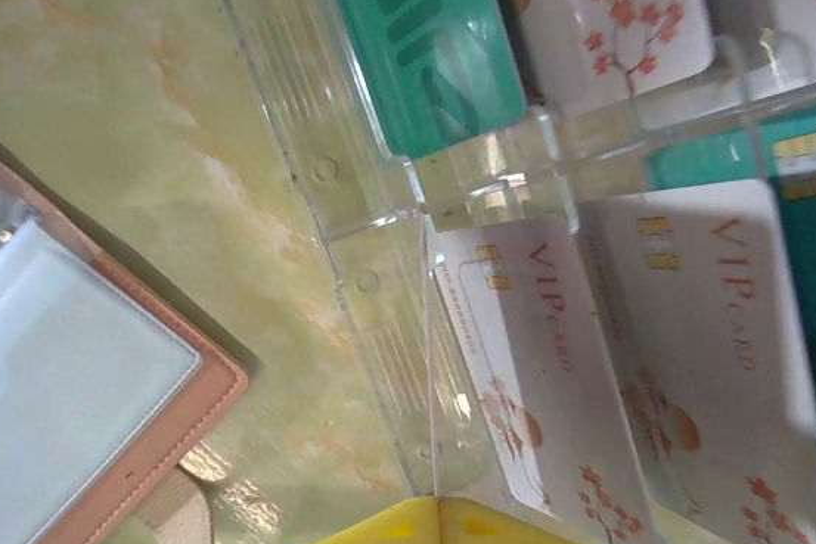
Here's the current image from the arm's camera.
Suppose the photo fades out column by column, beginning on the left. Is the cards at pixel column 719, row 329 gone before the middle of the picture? no
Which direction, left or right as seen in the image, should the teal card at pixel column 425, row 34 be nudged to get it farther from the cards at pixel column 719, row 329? left
